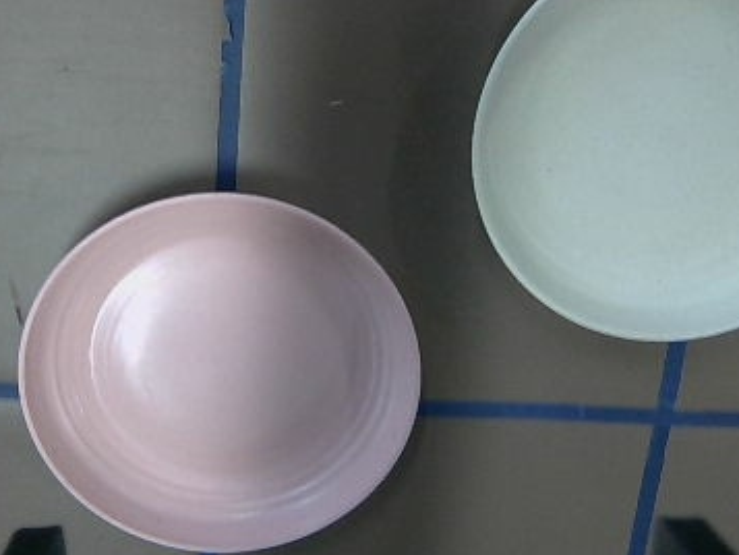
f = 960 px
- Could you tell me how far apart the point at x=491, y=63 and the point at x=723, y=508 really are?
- Around 29.2 cm.
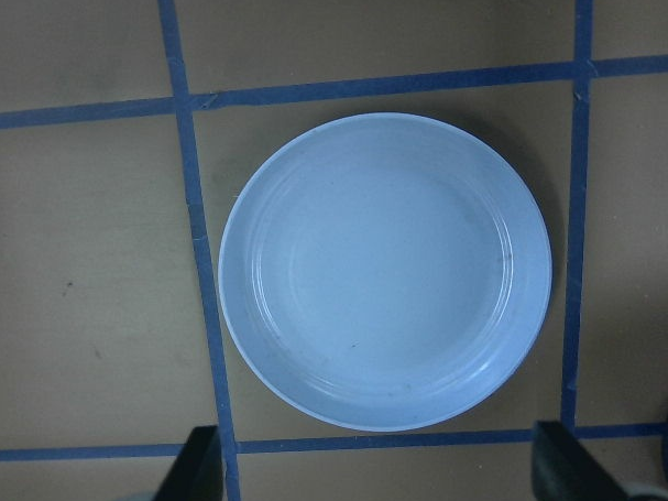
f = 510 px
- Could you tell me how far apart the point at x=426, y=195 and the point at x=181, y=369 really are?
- Around 20.5 cm.
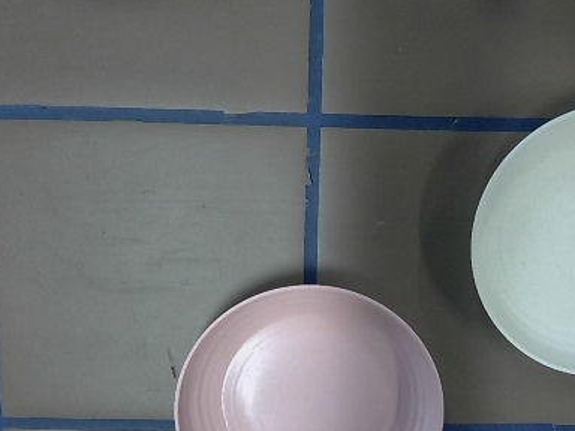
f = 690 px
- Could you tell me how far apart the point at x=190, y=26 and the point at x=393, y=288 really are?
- Around 24.1 cm.
